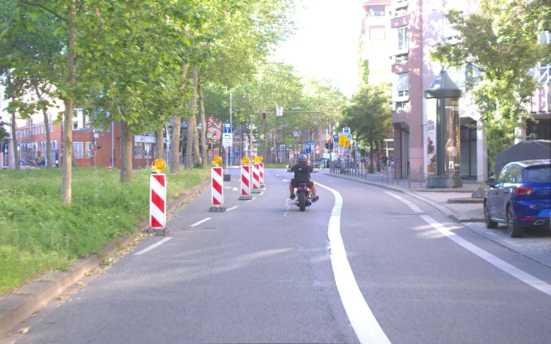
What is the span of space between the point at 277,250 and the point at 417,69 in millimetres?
42013

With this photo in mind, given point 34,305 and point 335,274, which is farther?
point 335,274

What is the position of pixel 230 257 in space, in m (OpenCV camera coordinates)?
(-0.64, 1.33, 14.79)

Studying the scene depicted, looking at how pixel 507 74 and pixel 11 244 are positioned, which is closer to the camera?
pixel 11 244

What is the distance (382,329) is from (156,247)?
791cm

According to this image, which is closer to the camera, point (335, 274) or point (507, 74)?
point (335, 274)

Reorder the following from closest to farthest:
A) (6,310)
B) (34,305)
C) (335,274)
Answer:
(6,310)
(34,305)
(335,274)

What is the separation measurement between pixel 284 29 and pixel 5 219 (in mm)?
43033

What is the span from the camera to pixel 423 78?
5582 cm

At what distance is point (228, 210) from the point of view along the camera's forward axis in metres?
26.7

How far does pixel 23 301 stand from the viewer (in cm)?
915

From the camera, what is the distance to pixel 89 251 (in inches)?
514

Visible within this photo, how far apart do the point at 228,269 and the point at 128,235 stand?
146 inches

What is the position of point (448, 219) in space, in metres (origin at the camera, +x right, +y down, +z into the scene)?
(4.38, 1.27, 24.56)

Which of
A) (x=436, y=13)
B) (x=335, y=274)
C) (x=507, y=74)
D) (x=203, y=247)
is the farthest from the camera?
(x=436, y=13)

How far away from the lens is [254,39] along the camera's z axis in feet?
179

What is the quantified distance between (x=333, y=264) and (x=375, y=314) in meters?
4.45

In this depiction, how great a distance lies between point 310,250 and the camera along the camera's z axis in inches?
630

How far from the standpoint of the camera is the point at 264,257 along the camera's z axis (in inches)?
582

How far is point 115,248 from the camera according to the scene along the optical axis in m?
14.7

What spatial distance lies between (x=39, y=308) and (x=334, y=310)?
288cm

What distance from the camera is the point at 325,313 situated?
375 inches

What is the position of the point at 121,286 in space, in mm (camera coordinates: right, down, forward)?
(-1761, 1359, 11357)
